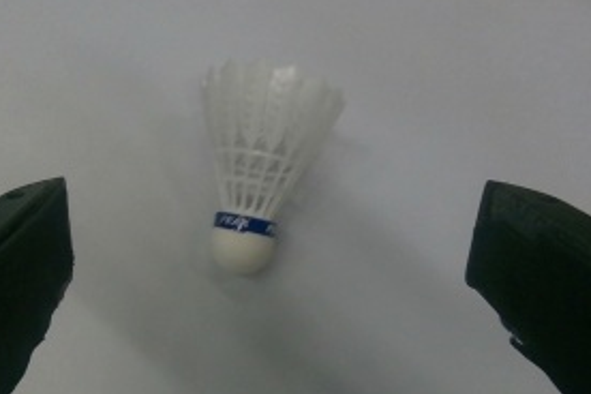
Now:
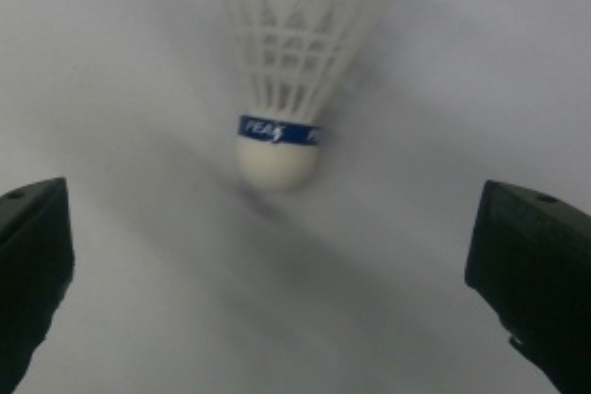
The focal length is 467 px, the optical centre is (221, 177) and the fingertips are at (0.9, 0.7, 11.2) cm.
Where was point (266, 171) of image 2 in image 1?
[234, 254]
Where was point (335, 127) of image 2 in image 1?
[287, 229]
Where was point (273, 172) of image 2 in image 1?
[239, 254]
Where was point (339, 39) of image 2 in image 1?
[290, 160]
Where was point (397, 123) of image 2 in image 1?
[334, 228]
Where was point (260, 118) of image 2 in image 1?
[231, 214]
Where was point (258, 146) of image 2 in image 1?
[228, 234]
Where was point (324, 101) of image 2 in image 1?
[280, 204]
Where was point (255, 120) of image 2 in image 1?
[228, 215]
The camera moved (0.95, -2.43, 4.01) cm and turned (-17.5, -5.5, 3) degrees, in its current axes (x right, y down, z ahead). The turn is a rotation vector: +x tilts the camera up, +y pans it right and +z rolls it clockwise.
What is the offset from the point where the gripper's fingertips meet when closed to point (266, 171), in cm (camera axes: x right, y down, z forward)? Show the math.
Match in image 1: (234, 254)
Lens distortion: small
With the camera's turn undone = (234, 254) rotated by (17.5, 5.5, -3) degrees = (280, 108)
Disparity in y = 108 - 171 = -63 px
Pixels from centre = 108 - 177 = -69 px
Depth = (focal length * move down - pixels from centre * move ahead) / disparity = (467 * (-2.43) - (-69) * 4.01) / (-63) = (-1134.81 - (-276.69)) / (-63) = -858.12 / (-63) = 13.6 cm
Right of the camera = (x - centre x) * depth / focal length = (266 - 221) * 13.6 / 467 = 1.3 cm
Down from the camera = (y - centre y) * depth / focal length = (171 - 177) * 13.6 / 467 = -0.2 cm
Offset = (right, down, depth) - fingertips = (1.3, -0.2, 13.6) - (0.9, 0.7, 11.2) = (0.4, -0.9, 2.4) cm
Is that point where the fingertips would close? no
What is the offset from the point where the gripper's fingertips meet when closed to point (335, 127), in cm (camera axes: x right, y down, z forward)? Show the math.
Match in image 1: (287, 229)
Lens distortion: small
With the camera's turn undone = (287, 229) rotated by (17.5, 5.5, -3) degrees = (334, 80)
Disparity in y = 80 - 127 = -47 px
Pixels from centre = 80 - 177 = -97 px
Depth = (focal length * move down - pixels from centre * move ahead) / disparity = (467 * (-2.43) - (-97) * 4.01) / (-47) = (-1134.81 - (-388.97)) / (-47) = -745.84 / (-47) = 15.9 cm
Right of the camera = (x - centre x) * depth / focal length = (335 - 221) * 15.9 / 467 = 3.9 cm
Down from the camera = (y - centre y) * depth / focal length = (127 - 177) * 15.9 / 467 = -1.7 cm
Offset = (right, down, depth) - fingertips = (3.9, -1.7, 15.9) - (0.9, 0.7, 11.2) = (3.0, -2.4, 4.7) cm
Is that point where the fingertips would close? no
